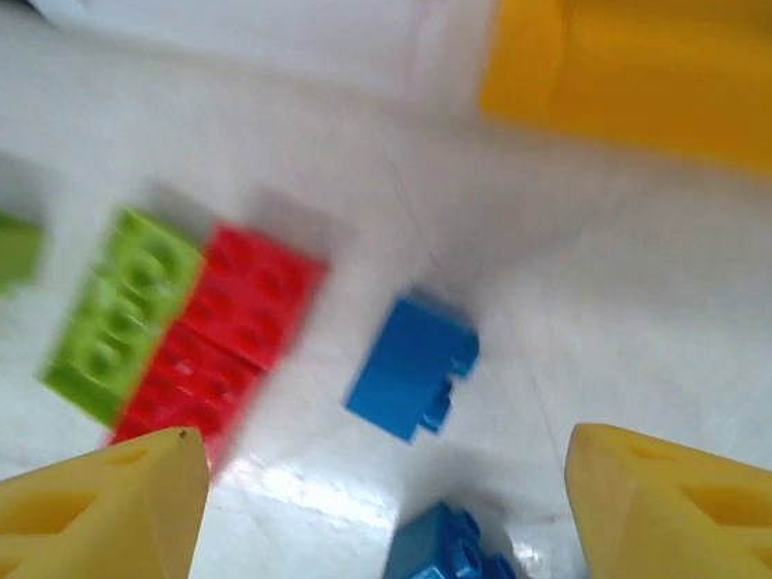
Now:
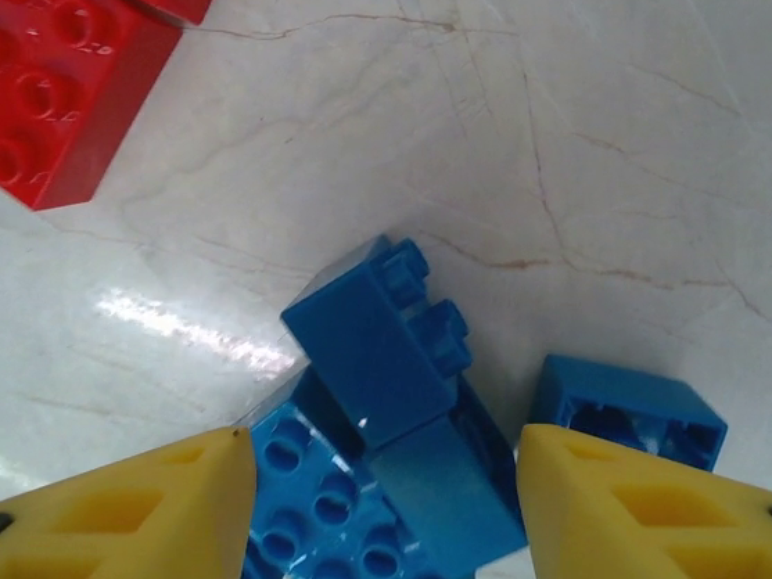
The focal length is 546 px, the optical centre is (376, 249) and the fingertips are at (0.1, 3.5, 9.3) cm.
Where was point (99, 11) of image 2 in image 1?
[231, 378]
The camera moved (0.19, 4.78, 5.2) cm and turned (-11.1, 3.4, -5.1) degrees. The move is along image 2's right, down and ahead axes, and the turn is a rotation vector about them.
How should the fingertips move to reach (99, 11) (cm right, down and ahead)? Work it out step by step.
Same point in image 1: (231, 378)
Lens distortion: small
With the camera's turn undone = (231, 378) rotated by (11.1, -3.4, 5.1) degrees = (193, 257)
Parallax in y = 257 − 11 = 246 px
Pixels from centre = 257 − 249 = 8 px
Depth = (focal length × move down − pixels from centre × move ahead) ÷ parallax = (546 × 4.78 − 8 × 5.2) ÷ 246 = (2609.88 − 41.6) ÷ 246 = 2568.28 ÷ 246 = 10.4 cm
Right of the camera = (x − centre x) × depth ÷ focal length = (99 − 376) × 10.4 ÷ 546 = -5.3 cm
Down from the camera = (y − centre y) × depth ÷ focal length = (11 − 249) × 10.4 ÷ 546 = -4.5 cm
From the fingertips = (right, down, depth) − fingertips = (-5.3, -4.5, 10.4) − (0.1, 3.5, 9.3) = (-5.4, -8.0, 1.1) cm
Would the fingertips close on that exact spot? no
